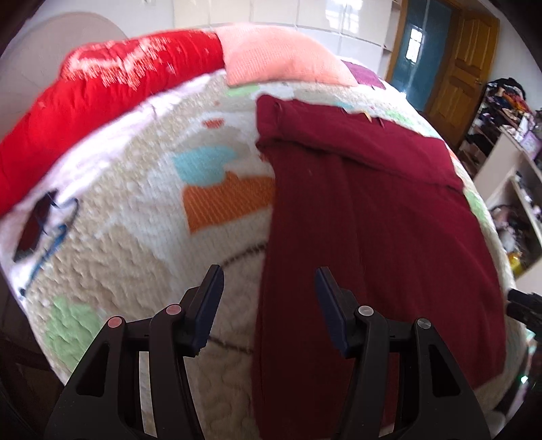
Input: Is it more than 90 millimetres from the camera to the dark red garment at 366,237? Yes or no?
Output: Yes.
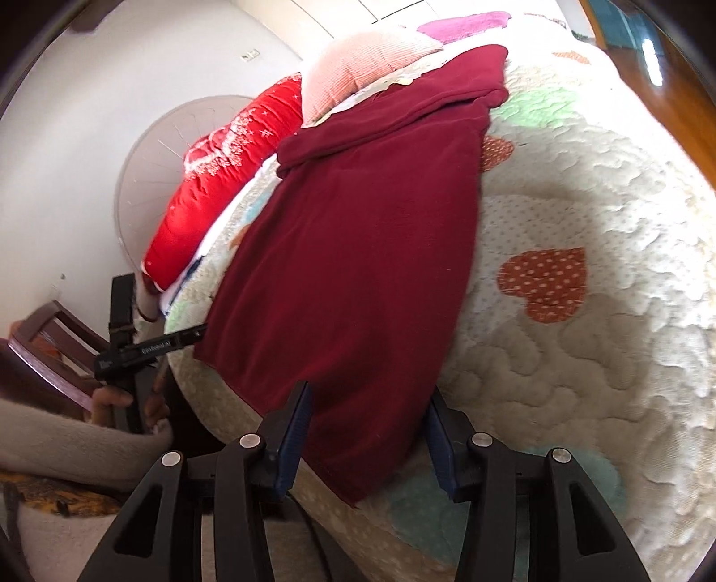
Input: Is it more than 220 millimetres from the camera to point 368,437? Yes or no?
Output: No.
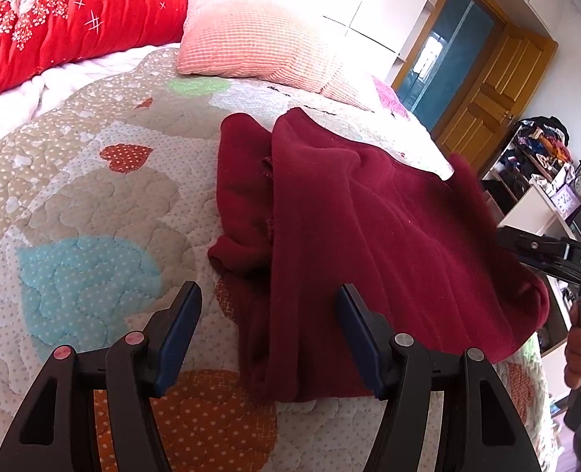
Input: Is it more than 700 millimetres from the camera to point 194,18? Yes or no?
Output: No.
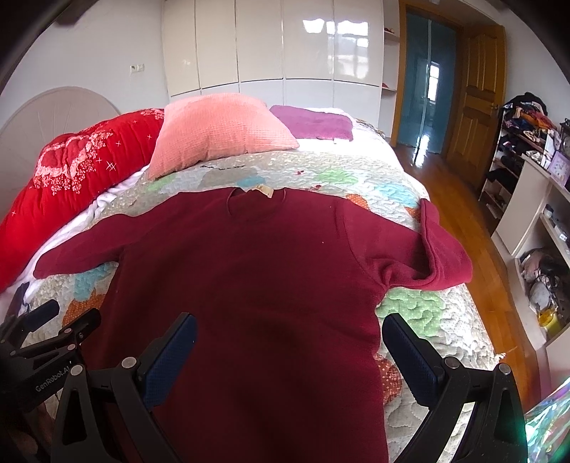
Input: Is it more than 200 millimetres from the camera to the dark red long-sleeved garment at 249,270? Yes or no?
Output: Yes.
